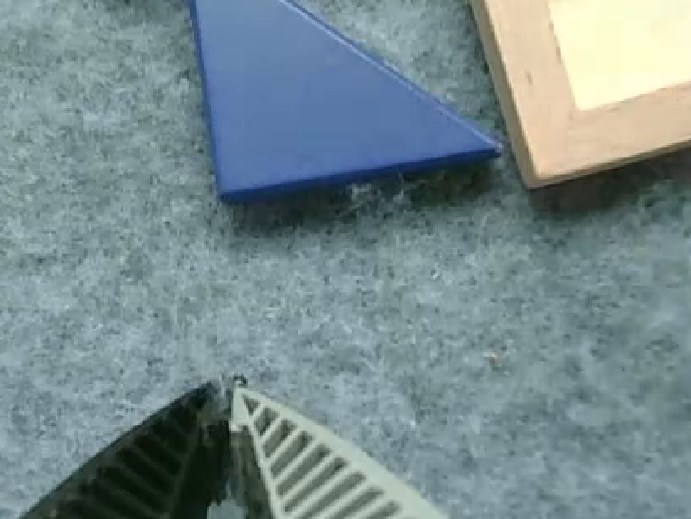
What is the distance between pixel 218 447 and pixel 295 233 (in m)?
0.040

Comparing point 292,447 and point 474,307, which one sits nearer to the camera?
point 292,447

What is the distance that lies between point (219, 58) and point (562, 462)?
8.9 cm

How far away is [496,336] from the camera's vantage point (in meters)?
0.134

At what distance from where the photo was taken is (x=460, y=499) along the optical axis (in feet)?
0.430

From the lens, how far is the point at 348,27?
13.9 centimetres

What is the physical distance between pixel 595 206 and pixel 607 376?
0.095 feet

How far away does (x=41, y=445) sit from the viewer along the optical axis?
0.432 ft

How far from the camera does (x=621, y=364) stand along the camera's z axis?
0.437 ft

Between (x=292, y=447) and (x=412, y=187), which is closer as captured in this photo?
(x=292, y=447)

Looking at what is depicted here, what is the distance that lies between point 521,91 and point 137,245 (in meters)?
0.070

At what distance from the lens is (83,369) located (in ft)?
0.436

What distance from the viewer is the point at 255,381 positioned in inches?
5.23

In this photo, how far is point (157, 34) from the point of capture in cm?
13.8

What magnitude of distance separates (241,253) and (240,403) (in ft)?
0.093

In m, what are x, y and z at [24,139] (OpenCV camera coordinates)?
(-0.059, -0.022, 0.136)

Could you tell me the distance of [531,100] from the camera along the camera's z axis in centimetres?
12.8

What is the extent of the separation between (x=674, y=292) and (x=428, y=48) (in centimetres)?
5.9

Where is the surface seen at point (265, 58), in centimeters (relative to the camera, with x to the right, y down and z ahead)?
(-1.3, -3.4, 12.8)

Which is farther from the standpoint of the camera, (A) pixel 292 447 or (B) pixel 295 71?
(B) pixel 295 71

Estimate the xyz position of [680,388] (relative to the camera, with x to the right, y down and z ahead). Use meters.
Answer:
(0.055, 0.022, 0.133)
